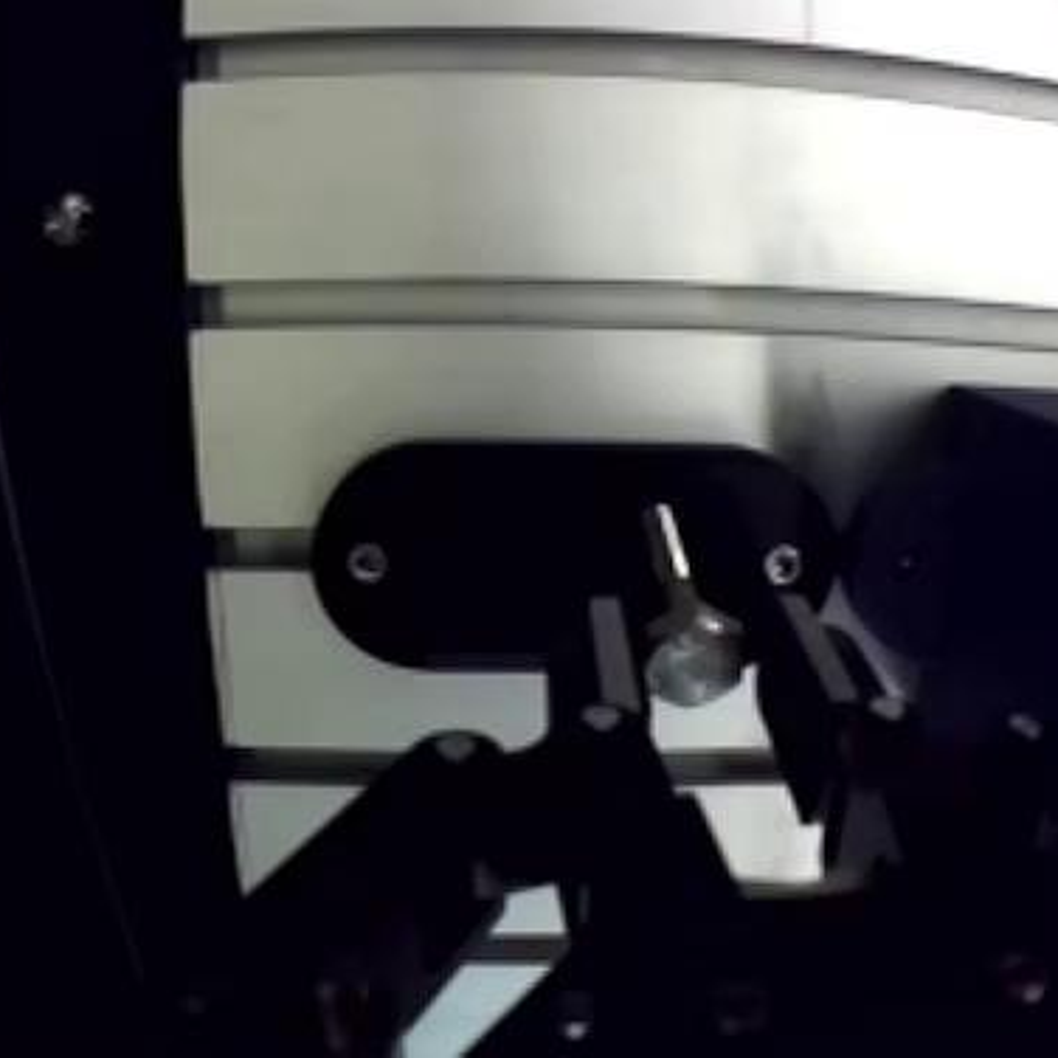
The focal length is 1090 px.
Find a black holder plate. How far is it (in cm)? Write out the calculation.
Position in the image: (499, 519)
Opposite edges: (313, 555), (834, 555)
Size in pixels = 834 - 313 = 521 px
Actual size ≈ 10.4 cm
Depth = focal length × actual size / size in pixels = 1090 × 10.4 / 521 = 21.8 cm
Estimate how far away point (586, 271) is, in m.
0.204
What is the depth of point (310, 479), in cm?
21.4
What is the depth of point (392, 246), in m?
0.202
